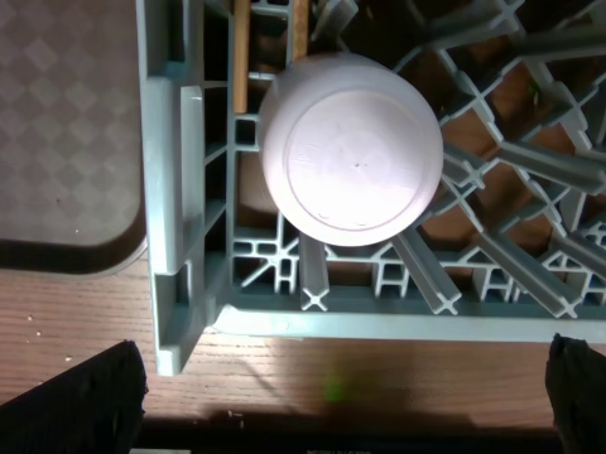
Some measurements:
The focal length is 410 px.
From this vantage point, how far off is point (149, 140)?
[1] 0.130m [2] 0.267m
[1]
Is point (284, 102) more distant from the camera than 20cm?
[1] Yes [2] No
[2]
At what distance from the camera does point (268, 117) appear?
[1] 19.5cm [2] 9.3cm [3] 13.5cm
[3]
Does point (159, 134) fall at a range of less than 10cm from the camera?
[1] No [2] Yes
[1]
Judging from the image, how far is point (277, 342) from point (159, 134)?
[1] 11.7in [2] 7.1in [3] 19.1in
[2]
